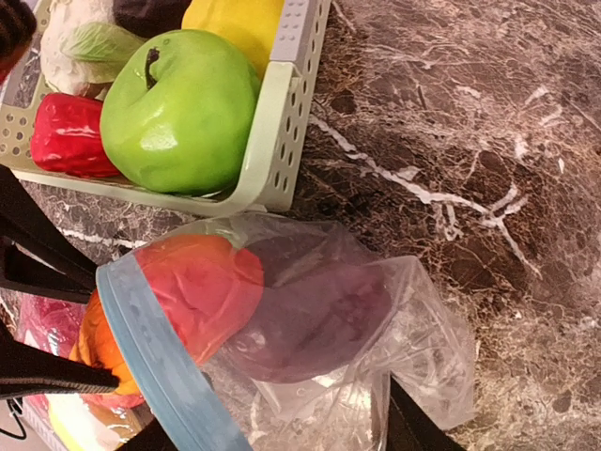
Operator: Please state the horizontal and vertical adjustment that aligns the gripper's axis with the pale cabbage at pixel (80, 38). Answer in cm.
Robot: It's 16.0 centimeters left and 13.8 centimeters up.
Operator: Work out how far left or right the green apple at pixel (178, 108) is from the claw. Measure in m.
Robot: It comes to 0.040 meters left.
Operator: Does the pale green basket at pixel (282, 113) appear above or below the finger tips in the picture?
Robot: In the picture, the pale green basket at pixel (282, 113) is above the finger tips.
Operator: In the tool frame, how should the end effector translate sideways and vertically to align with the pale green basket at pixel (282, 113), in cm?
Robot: Move 0.4 centimeters left and 7.6 centimeters up.
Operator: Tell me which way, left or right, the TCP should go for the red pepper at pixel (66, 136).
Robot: It's left for the red pepper at pixel (66, 136).
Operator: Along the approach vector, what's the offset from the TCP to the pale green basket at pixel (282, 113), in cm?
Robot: 5.8 centimeters from the fingertips.
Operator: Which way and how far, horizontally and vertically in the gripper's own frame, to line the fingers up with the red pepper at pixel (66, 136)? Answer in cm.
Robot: Go 16.0 centimeters left and 6.5 centimeters up.
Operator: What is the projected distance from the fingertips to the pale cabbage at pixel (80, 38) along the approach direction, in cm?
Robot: Around 15.8 centimeters forward.
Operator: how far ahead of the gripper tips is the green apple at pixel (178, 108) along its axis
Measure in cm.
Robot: 4.8 centimeters in the pointing direction.
